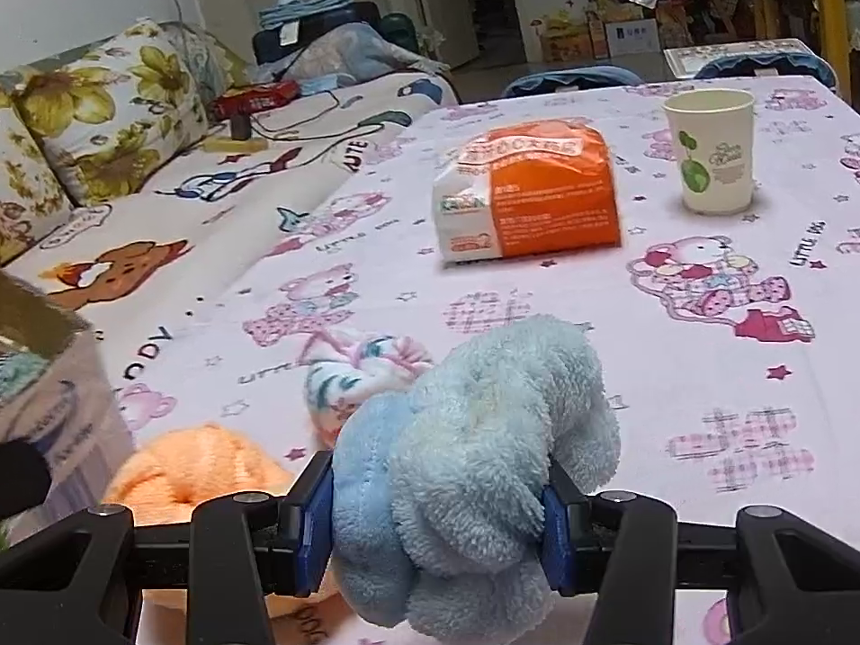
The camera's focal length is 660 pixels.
1. If this photo were printed on clear film and viewed from the back, would the light blue fluffy towel roll be on the right or left of the paper cup?
A: right
B: left
A
2. To make the orange-white tissue pack as far from the camera as the light blue fluffy towel roll, which way would the orange-white tissue pack need to move, away from the camera or toward the camera?
A: toward the camera
B: away from the camera
A
3. If you crop this photo from the top edge downward, is the paper cup the last of the two to be cut away, compared with the light blue fluffy towel roll?
A: no
B: yes
A
4. Would pulling the orange-white tissue pack toward the paper cup mean dragging it to the right in the image?
A: yes
B: no
A
5. Sorting items by how far they are from the camera, farthest first, does the paper cup come after the light blue fluffy towel roll?
A: no
B: yes
A
